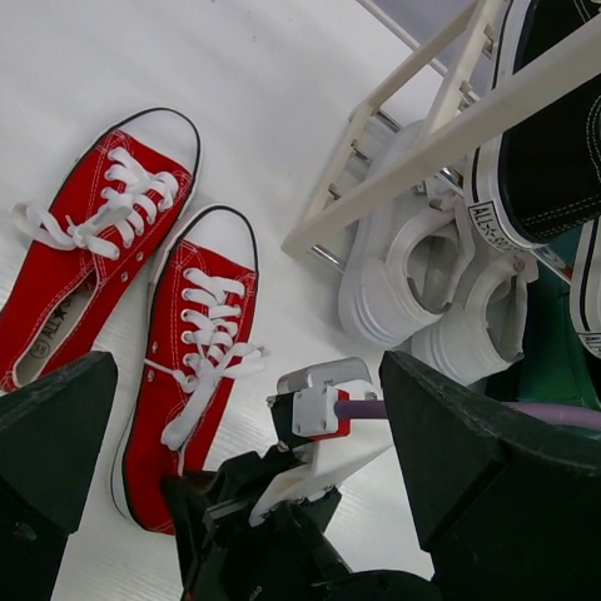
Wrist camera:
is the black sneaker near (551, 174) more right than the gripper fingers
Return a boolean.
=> true
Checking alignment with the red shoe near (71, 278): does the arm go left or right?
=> left
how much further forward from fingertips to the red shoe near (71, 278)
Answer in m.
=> about 0.137 m
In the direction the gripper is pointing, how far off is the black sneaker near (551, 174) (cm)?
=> about 12.0 cm
